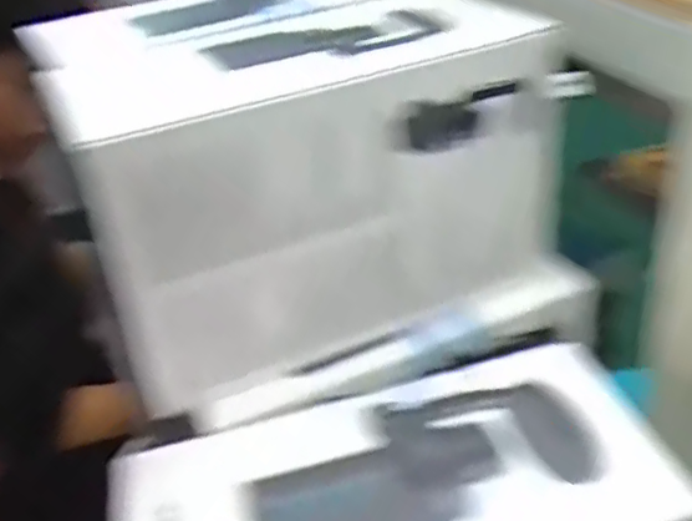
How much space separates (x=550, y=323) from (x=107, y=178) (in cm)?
26.3

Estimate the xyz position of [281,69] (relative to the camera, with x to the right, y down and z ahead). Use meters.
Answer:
(-0.030, -0.090, 0.362)

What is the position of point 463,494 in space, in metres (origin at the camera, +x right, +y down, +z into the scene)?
(0.050, 0.100, 0.331)

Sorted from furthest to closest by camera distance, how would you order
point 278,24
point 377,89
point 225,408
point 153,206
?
point 278,24, point 225,408, point 377,89, point 153,206

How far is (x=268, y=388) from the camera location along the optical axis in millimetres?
402

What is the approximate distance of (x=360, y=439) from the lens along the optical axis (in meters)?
0.362

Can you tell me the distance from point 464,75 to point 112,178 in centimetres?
17.8

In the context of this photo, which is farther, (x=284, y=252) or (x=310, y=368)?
(x=310, y=368)

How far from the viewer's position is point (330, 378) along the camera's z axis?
407 mm

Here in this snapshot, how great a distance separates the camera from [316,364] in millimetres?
408

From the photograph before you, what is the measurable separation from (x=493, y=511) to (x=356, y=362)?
118 millimetres

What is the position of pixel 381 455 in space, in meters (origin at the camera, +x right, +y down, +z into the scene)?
(0.016, 0.088, 0.351)

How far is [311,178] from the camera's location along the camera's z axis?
35.7 cm

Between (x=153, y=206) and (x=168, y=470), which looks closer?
(x=153, y=206)

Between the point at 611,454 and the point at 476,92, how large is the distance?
0.181 m

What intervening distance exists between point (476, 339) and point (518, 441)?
0.276 ft

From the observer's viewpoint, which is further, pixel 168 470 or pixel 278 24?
pixel 278 24

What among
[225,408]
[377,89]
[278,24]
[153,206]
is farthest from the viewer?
[278,24]

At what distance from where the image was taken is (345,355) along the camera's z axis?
16.22 inches

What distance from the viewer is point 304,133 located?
1.143 feet

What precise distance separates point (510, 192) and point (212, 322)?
0.559 ft

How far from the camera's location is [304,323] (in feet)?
1.292

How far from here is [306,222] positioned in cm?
36.4
